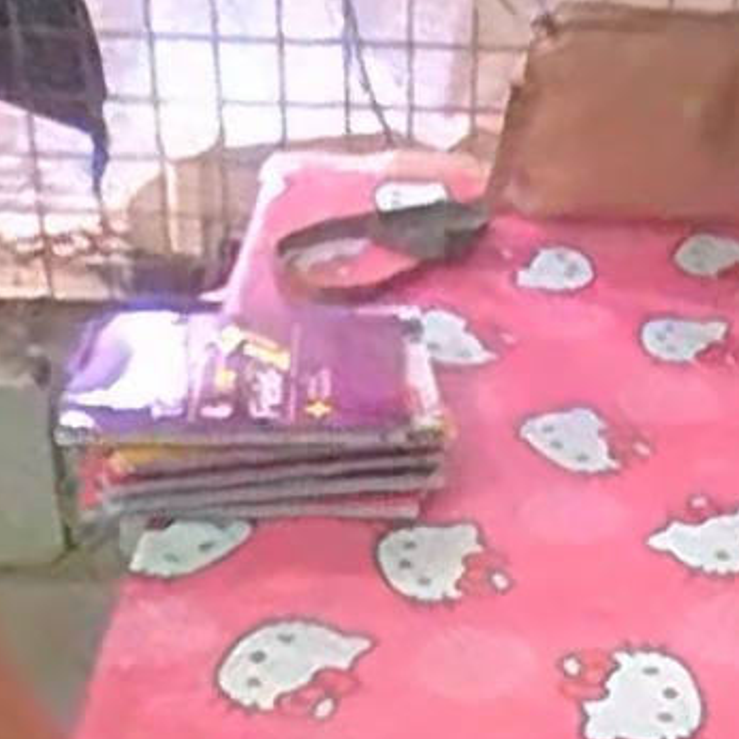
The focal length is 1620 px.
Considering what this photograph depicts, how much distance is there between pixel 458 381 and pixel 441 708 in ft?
1.054

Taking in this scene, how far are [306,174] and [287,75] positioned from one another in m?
0.086

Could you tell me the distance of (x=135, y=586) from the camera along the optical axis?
2.898 feet

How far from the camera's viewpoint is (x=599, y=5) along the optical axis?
1.335 meters

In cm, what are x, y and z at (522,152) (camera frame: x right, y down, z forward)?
(12.6, -17.6, 134.0)

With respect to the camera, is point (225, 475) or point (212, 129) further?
point (212, 129)

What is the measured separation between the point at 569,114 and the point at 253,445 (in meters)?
0.513

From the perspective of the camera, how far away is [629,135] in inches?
52.24

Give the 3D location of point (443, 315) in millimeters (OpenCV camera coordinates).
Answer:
(52, -38, 1150)

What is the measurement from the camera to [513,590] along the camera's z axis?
0.901m

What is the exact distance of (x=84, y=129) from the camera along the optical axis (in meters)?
1.406

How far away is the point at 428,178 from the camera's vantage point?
4.528 feet

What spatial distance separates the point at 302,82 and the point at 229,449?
53.2 cm

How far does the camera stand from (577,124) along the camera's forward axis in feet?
4.370

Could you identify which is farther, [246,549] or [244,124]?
[244,124]

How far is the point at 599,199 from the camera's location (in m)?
1.322

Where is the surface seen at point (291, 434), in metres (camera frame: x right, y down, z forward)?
(-0.045, 0.039, 0.959)

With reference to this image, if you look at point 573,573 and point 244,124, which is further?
point 244,124

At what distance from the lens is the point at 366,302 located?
3.631 feet

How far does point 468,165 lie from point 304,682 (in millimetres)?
653

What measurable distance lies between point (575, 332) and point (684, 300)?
95mm
